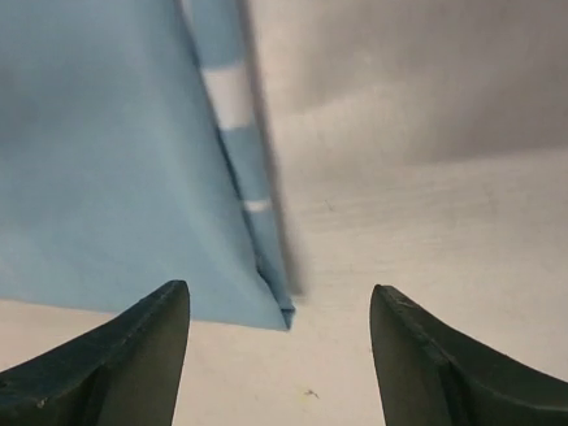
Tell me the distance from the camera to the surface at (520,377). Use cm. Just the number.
7.8
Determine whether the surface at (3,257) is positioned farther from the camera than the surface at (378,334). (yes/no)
Yes.
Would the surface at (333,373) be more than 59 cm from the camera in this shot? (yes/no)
No.
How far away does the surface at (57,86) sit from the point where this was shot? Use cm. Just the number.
19.9
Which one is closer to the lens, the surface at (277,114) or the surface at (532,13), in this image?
surface at (532,13)
